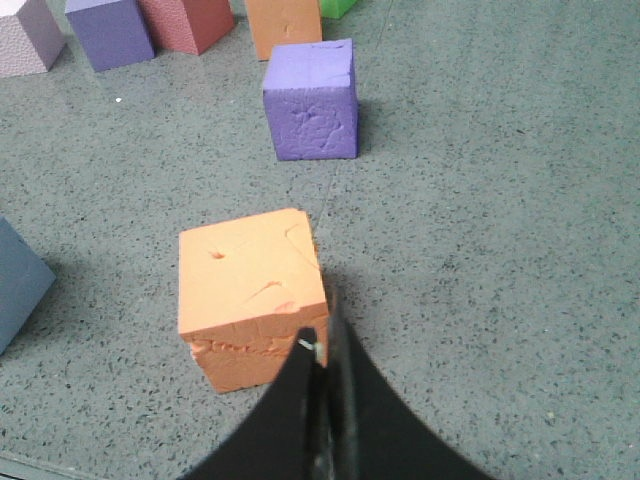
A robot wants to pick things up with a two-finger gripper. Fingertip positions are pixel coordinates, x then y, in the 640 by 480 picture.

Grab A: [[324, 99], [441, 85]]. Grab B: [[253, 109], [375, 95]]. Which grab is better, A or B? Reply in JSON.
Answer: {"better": "B", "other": "finger_hits_object"}

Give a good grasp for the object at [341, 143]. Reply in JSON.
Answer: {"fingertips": [[259, 106], [369, 99]]}

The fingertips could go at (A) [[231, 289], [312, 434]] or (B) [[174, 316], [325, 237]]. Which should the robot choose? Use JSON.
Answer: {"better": "B", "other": "finger_hits_object"}

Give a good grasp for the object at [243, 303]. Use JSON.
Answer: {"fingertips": [[176, 320], [344, 280]]}

